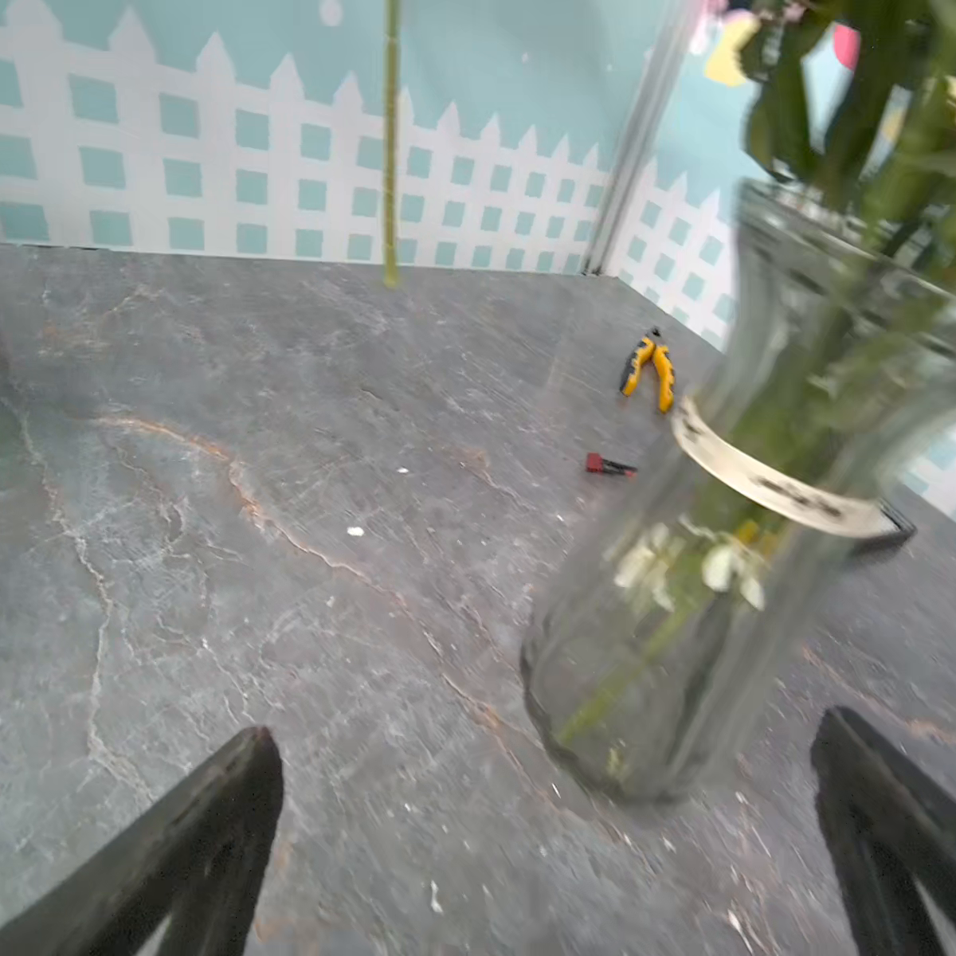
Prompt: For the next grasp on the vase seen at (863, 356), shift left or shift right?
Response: Right

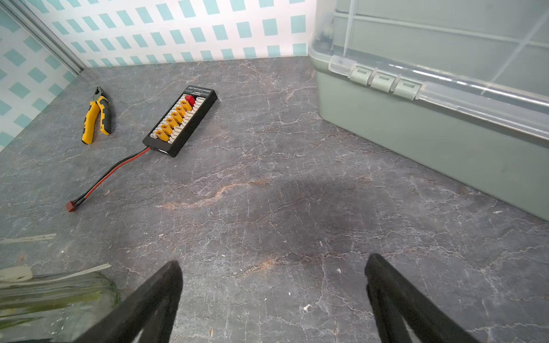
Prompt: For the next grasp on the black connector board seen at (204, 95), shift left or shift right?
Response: Left

